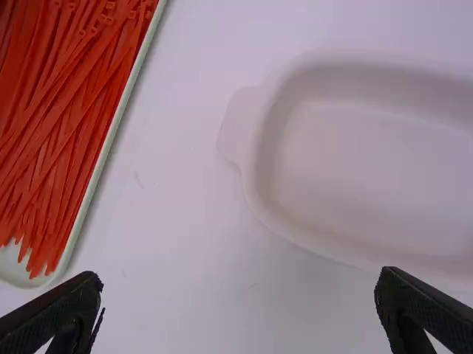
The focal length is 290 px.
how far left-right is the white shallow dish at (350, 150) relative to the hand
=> 8.9 centimetres to the right, more or less.
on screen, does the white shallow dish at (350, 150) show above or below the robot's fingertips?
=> In the frame, the white shallow dish at (350, 150) is above the robot's fingertips.
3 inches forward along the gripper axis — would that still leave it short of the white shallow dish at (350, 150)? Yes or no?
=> Yes
